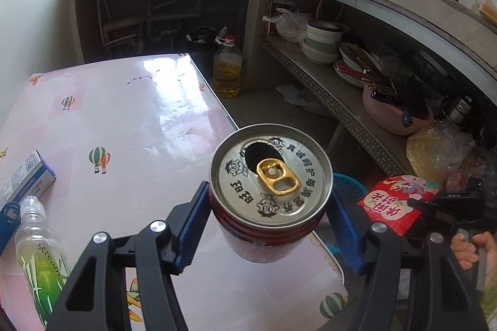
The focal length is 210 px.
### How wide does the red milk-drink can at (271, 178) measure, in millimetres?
roughly 68 mm

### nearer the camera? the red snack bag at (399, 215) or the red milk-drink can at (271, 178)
the red milk-drink can

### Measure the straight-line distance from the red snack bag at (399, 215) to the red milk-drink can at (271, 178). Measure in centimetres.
roughly 29.4 cm

